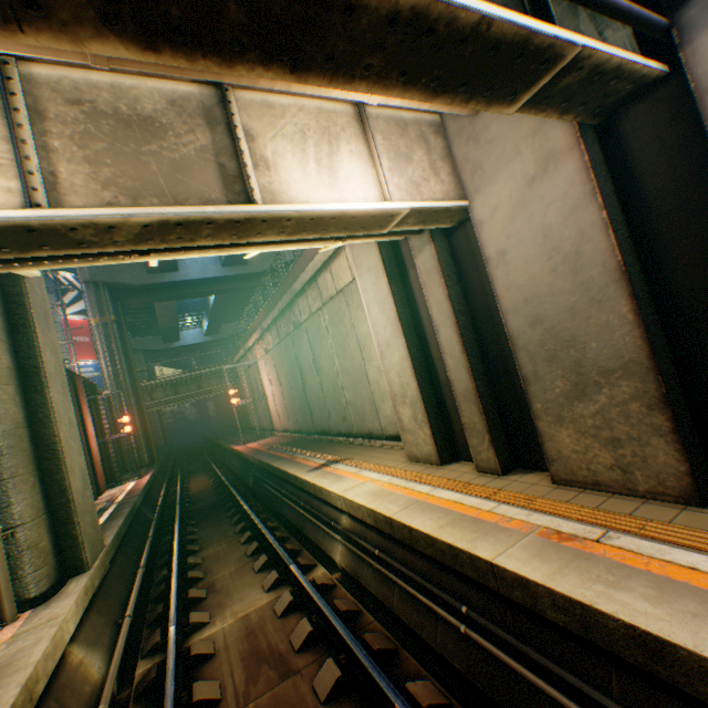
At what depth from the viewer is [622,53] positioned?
297 centimetres

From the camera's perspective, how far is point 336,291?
11.2 meters

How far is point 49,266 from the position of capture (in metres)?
4.51

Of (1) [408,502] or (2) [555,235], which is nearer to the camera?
(2) [555,235]

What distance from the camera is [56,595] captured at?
594cm

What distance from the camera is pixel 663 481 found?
12.4ft

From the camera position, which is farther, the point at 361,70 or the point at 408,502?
the point at 408,502

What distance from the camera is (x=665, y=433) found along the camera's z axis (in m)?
3.67

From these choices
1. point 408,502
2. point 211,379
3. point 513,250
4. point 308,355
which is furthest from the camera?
point 211,379

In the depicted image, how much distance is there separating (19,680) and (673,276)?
8.15 metres

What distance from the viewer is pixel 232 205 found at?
12.5 ft

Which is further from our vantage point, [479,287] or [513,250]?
[479,287]

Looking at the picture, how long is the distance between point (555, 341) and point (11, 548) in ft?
29.1

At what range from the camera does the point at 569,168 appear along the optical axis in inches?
155

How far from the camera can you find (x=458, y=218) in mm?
5586

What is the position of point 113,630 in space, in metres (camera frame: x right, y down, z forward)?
(-4.23, 4.86, 6.23)

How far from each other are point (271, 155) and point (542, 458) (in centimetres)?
564

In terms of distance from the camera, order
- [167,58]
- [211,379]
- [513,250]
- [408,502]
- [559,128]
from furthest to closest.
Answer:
1. [211,379]
2. [408,502]
3. [513,250]
4. [559,128]
5. [167,58]

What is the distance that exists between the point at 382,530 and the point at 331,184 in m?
5.34

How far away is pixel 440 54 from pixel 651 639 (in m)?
4.22

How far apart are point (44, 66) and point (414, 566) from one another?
6975 millimetres

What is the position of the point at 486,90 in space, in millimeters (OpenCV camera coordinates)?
(1061, -2117, 2840)

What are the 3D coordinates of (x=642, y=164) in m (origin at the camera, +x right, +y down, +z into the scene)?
(2.97, -1.96, 3.65)
